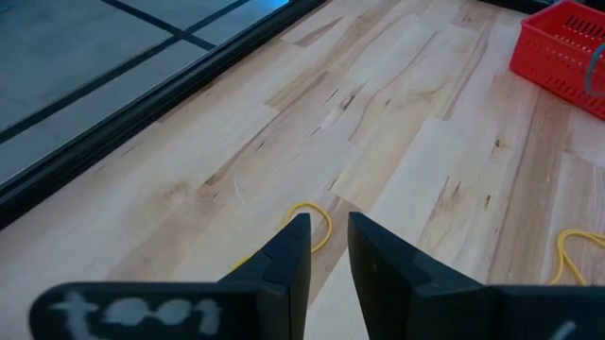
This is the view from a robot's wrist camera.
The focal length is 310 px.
### Do you know how far the fingertips are from the small red square plastic bin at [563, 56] (cm)? No need to be exact.
38 centimetres

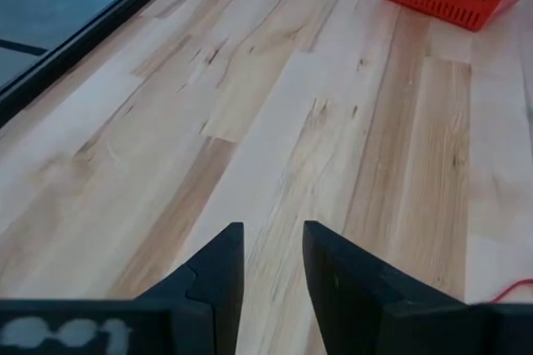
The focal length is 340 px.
### Do you know how far the fingertips are from the small red square plastic bin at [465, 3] (cm)? No need to be exact.
39 centimetres

